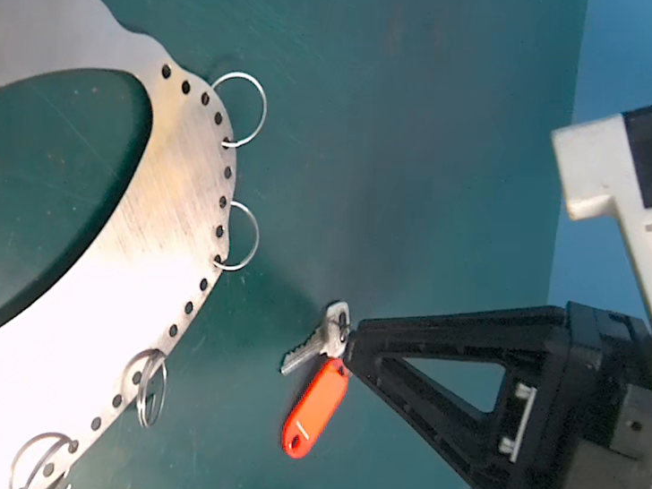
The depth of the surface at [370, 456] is 36.1 cm.
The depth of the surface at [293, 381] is 27.4 cm.
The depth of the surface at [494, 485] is 27.1 cm.
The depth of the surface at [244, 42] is 20.9 cm.
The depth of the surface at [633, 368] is 25.6 cm.
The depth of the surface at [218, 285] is 21.8 cm.
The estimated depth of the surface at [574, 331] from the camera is 26.6 cm.
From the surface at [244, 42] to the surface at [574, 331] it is 15.9 cm.
